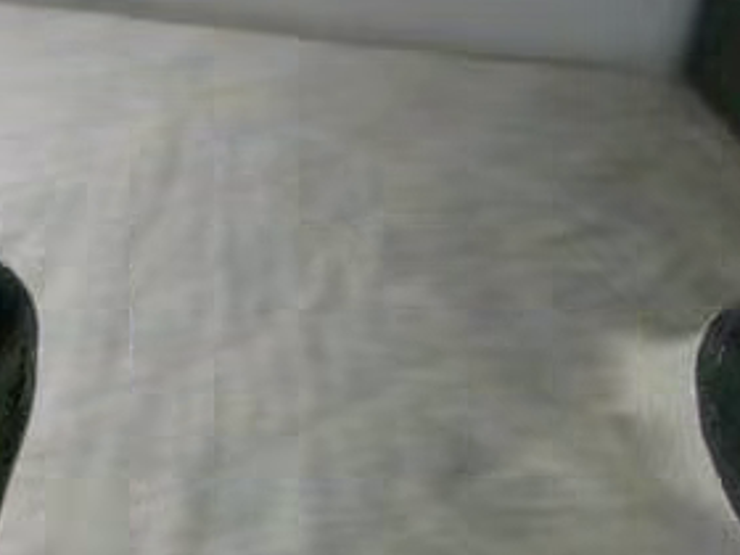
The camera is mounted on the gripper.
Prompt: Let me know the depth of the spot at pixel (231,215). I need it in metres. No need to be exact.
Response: The spot at pixel (231,215) sits about 0.91 metres away.

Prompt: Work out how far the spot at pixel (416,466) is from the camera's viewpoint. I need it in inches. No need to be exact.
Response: About 26 inches.

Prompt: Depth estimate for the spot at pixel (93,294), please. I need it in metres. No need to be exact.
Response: I'd say 0.77 metres.

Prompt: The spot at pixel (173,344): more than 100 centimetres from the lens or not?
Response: Nope

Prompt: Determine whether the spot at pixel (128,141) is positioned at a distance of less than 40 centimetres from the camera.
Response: Nope

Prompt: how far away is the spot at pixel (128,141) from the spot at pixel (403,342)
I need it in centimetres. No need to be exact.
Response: Around 38 centimetres, point to point.

